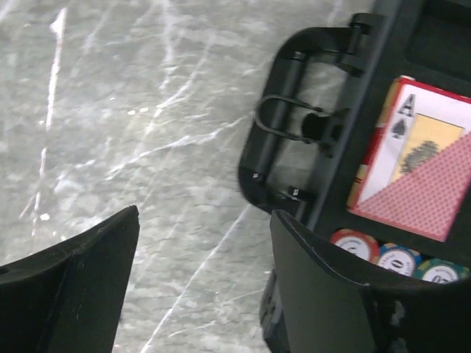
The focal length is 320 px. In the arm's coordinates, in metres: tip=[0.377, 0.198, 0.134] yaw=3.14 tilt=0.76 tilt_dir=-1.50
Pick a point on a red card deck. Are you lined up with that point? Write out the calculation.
Red card deck: at (438, 125)
Going straight down, the gripper lands at: (219, 181)
Gap right in the image ~ 0.140 m
Gap up in the image ~ 0.043 m
Image right, in the arm's axes = (cos(yaw), sin(yaw)) = (cos(3.14), sin(3.14)) = (-1.000, 0.002)
Image up, in the arm's axes = (-sin(yaw), cos(yaw)) = (-0.002, -1.000)
Move = gap right * image right + gap up * image up = 0.140 * (-1.000, 0.002) + 0.043 * (-0.002, -1.000) = (-0.140, -0.043) m
New position = tip + move = (0.377, 0.198) + (-0.140, -0.043) = (0.237, 0.155) m
Distance to move = sqrt((-0.140)**2 + (-0.043)**2) = 0.146 m
Lined up (within 0.02 m)? 0.146 >= 0.02, so no
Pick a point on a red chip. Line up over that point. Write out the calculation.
Red chip: at (358, 243)
Going straight down, the gripper lands at: (219, 181)
Gap right in the image ~ 0.105 m
Gap up in the image ~ -0.042 m
Image right, in the arm's axes = (cos(yaw), sin(yaw)) = (cos(3.14), sin(3.14)) = (-1.000, 0.002)
Image up, in the arm's axes = (-sin(yaw), cos(yaw)) = (-0.002, -1.000)
Move = gap right * image right + gap up * image up = 0.105 * (-1.000, 0.002) + (-0.042) * (-0.002, -1.000) = (-0.105, 0.042) m
New position = tip + move = (0.377, 0.198) + (-0.105, 0.042) = (0.272, 0.240) m
Distance to move = sqrt((-0.105)**2 + 0.042**2) = 0.113 m
Already lined up (within 0.02 m)? 0.113 >= 0.02, so no
